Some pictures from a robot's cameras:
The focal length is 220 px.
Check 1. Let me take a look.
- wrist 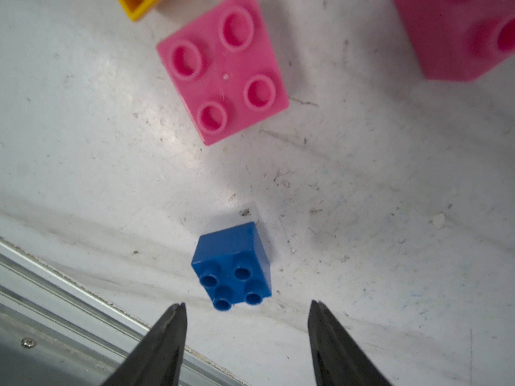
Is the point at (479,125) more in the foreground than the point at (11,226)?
Yes
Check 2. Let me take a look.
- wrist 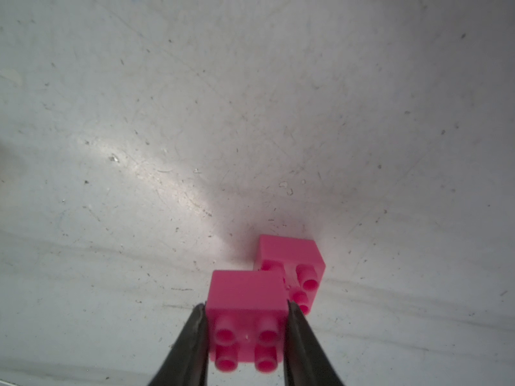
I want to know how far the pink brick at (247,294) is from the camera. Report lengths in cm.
8.4
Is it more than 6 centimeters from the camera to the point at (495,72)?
Yes
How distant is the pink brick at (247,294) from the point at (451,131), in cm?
11.4
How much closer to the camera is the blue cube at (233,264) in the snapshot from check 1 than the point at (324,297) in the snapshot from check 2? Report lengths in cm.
4.7
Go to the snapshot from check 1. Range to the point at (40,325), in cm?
15.2
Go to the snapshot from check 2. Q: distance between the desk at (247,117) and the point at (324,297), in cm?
11.5
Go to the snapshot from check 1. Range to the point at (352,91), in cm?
8.5
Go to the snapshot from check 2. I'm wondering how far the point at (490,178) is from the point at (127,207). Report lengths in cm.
18.4
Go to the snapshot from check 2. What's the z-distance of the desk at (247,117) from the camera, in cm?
9.5
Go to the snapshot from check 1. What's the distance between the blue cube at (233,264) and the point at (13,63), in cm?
11.4
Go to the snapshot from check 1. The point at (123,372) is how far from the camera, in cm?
5.9
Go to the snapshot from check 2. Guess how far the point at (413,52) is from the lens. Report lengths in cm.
9.0
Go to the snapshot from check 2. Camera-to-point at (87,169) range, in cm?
9.9
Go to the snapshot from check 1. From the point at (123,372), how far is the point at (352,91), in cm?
11.5
